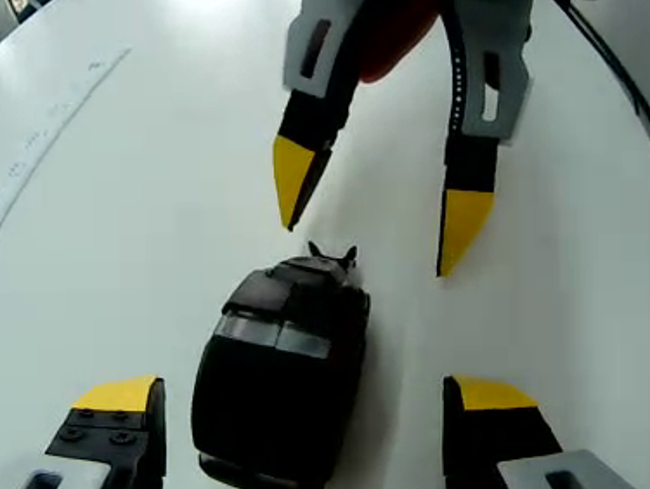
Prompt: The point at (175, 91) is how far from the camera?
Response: The camera is 0.294m from the point at (175, 91).

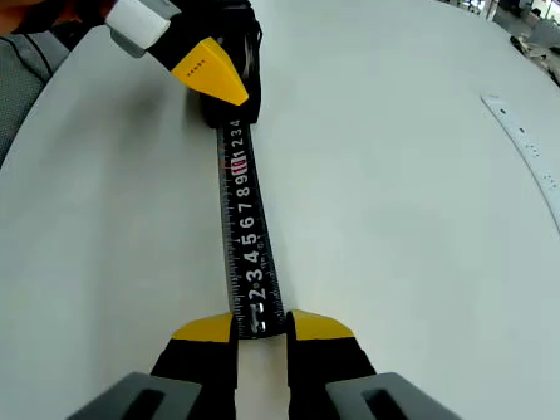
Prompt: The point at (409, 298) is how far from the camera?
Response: The camera is 0.135m from the point at (409, 298).

